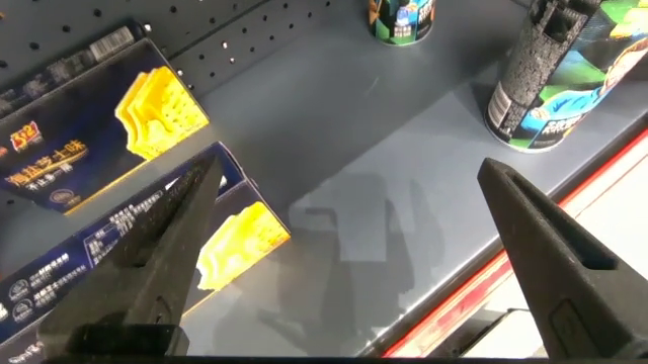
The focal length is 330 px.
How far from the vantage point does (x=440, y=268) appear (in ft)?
0.832

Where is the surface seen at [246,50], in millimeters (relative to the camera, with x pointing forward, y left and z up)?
(353, 84, 144)

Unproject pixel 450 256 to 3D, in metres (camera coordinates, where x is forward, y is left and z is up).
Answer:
(0.256, -0.095, -0.054)

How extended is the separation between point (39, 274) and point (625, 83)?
467 mm

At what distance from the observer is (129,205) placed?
0.600ft

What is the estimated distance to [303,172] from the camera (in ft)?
0.990

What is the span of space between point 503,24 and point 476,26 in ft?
0.094

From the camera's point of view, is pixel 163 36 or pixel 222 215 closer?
pixel 222 215

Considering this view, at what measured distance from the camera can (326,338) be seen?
0.239 metres

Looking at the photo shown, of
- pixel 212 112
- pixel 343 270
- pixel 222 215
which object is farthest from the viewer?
pixel 212 112

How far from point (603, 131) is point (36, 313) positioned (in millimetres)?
417

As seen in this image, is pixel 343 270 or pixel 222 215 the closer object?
pixel 222 215

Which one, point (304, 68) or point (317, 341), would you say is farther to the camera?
point (304, 68)

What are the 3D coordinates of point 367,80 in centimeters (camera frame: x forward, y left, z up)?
(34.2, -4.2, 10.8)

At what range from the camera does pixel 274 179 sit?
0.302m

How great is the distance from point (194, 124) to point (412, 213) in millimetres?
226

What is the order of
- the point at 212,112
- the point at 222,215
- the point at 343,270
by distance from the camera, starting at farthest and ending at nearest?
1. the point at 212,112
2. the point at 343,270
3. the point at 222,215

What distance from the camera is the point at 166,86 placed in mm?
288

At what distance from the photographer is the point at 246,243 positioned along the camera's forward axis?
24.3 cm

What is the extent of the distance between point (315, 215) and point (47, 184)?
0.747 feet

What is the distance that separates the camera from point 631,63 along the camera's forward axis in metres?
0.207

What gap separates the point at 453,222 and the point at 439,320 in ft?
0.246

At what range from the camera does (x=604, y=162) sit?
0.280m
